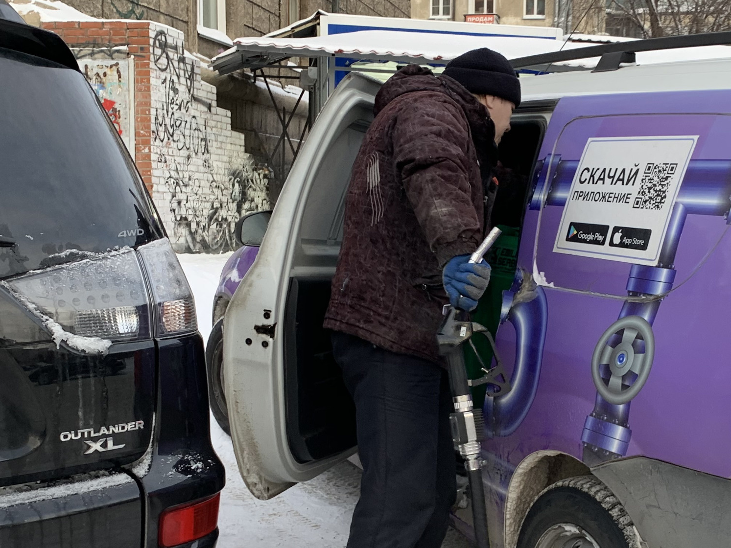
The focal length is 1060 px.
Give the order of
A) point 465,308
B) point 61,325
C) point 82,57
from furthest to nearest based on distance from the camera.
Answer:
1. point 82,57
2. point 465,308
3. point 61,325

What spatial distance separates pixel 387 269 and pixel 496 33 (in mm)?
11222

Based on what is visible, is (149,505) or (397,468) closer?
(149,505)

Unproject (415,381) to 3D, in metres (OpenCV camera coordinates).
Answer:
(0.14, 0.30, 2.95)

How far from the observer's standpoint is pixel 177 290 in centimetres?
245

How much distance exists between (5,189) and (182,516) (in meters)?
0.77

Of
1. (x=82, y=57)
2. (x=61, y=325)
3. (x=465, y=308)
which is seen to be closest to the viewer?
(x=61, y=325)

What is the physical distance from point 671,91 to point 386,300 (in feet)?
3.05

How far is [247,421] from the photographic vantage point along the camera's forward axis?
10.7 ft

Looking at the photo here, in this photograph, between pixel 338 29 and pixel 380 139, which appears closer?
pixel 380 139

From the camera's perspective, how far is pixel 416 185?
8.97ft

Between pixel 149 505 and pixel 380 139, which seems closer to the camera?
pixel 149 505

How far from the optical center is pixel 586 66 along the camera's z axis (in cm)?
412

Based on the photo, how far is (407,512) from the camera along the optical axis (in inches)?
116

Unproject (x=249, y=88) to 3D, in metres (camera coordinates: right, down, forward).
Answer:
(-1.70, -2.75, 16.47)

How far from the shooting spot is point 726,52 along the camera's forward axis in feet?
46.5

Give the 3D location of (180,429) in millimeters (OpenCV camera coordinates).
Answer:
(-405, 347, 2373)

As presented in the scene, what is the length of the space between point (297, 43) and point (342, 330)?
10.8 metres

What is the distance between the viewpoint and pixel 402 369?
9.63ft

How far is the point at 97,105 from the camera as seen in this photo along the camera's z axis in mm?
2583

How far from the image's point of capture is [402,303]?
2.92 meters

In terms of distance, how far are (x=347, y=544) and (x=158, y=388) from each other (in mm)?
1099

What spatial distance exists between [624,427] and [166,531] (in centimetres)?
108
